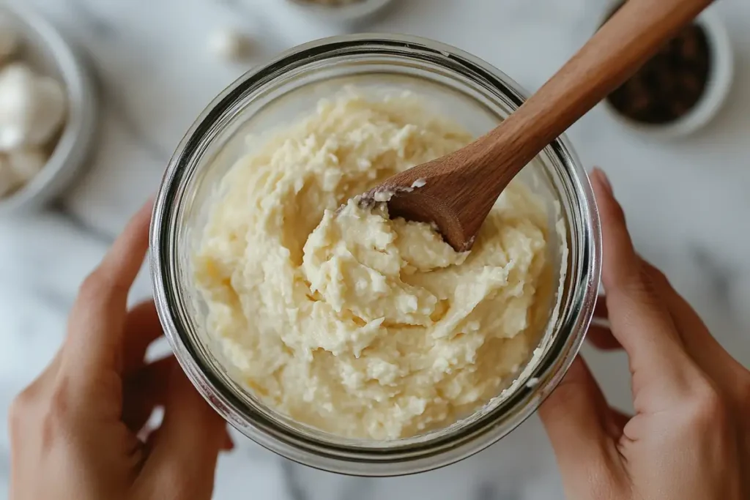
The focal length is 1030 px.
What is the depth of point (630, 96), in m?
0.464
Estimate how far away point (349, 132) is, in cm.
37.1
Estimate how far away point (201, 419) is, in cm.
39.5
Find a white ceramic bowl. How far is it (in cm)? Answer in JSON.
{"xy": [710, 92], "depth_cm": 45.8}
